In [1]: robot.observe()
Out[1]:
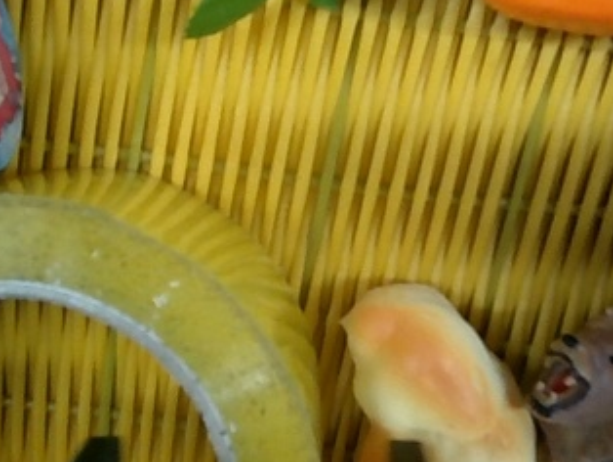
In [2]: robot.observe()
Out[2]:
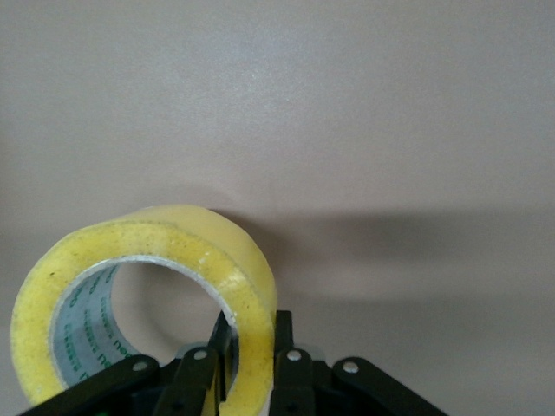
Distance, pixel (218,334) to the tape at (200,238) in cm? about 4.0 cm
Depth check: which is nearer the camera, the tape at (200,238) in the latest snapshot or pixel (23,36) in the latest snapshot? the tape at (200,238) in the latest snapshot
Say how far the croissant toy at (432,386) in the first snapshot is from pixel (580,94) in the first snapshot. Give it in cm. about 7.2 cm
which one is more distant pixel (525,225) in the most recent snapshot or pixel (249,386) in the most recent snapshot pixel (525,225) in the most recent snapshot
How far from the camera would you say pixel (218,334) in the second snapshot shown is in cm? about 13.4 cm
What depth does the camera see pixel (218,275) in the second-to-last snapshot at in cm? about 13.4 cm
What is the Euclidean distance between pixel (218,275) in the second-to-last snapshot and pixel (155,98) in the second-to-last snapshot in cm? about 5.5 cm
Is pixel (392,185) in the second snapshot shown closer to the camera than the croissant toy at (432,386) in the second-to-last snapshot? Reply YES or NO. NO
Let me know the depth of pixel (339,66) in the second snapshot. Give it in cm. about 19.6 cm
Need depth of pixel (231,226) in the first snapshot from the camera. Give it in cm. about 16.9 cm
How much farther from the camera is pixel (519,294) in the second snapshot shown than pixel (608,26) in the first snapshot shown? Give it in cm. 5.9 cm
